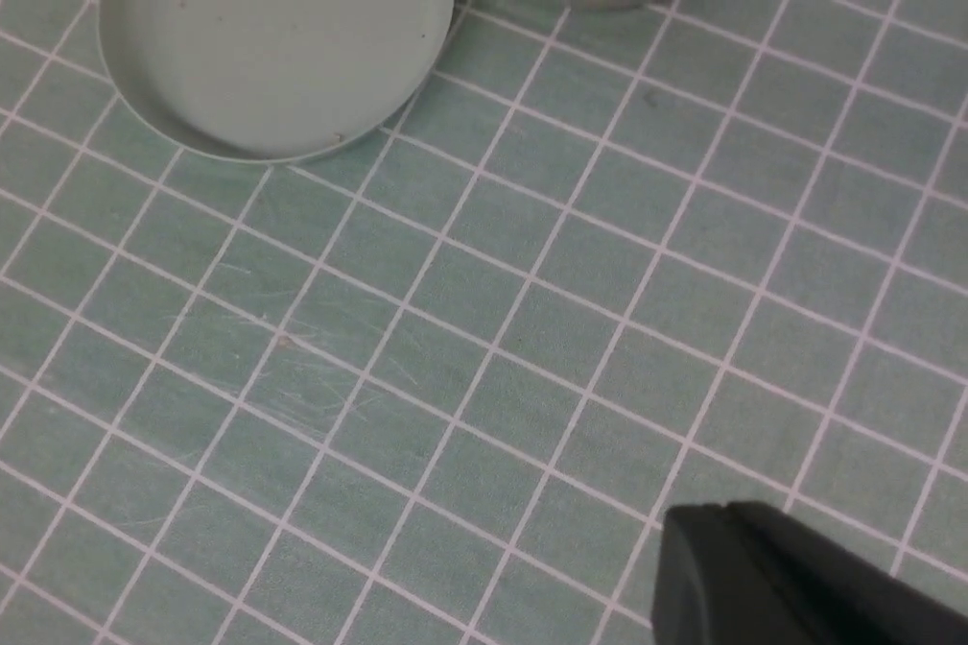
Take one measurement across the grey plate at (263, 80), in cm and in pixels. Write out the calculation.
Real span ≈ 16.3 cm
Edge pixels: (113, 81), (422, 81)
Apparent span = 422 - 113 = 309 px
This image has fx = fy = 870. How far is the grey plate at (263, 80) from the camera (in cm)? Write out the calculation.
Distance from the camera = focal length * real span / apparent span = 870 * 16.3 / 309 = 45.9 cm
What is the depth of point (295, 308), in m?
0.435
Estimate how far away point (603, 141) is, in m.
0.439
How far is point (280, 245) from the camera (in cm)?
44.5
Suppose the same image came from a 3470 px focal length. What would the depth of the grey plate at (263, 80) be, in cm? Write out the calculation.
Distance from the camera = focal length * real span / apparent span = 3470 * 16.3 / 309 = 183.0 cm
